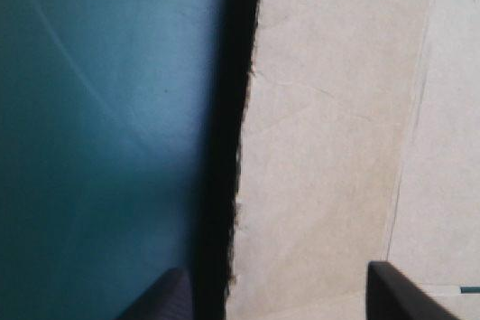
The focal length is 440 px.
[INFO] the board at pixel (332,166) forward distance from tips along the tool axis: 9.4 centimetres
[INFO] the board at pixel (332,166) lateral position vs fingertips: right by 2.6 centimetres
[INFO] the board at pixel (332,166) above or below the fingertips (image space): above
